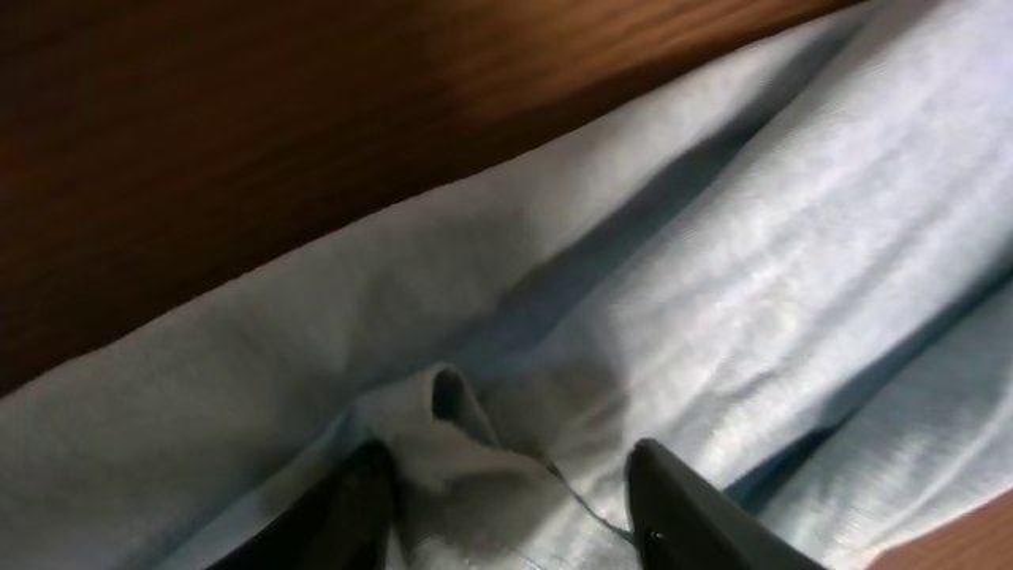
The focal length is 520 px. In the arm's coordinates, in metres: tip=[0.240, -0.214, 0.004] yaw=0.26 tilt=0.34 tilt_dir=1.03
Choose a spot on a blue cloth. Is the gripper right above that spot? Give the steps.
Blue cloth: at (459, 428)
Spot straight below the gripper: (504, 467)
Error right in the image ≈ -0.007 m
Error up in the image ≈ 0.007 m
Image right, in the arm's axes = (cos(yaw), sin(yaw)) = (cos(0.26), sin(0.26)) = (0.966, 0.257)
Image up, in the arm's axes = (-sin(yaw), cos(yaw)) = (-0.257, 0.966)
Move = error right × image right + error up × image up = -0.007 × (0.966, 0.257) + 0.007 × (-0.257, 0.966) = (-0.009, 0.005) m
Goal = tip + move = (0.240, -0.214) + (-0.009, 0.005) = (0.231, -0.209) m
Length of the move = √((-0.009)² + 0.005²) = 0.010 m
Lined up (within 0.02 m)? 0.010 < 0.02, so yes
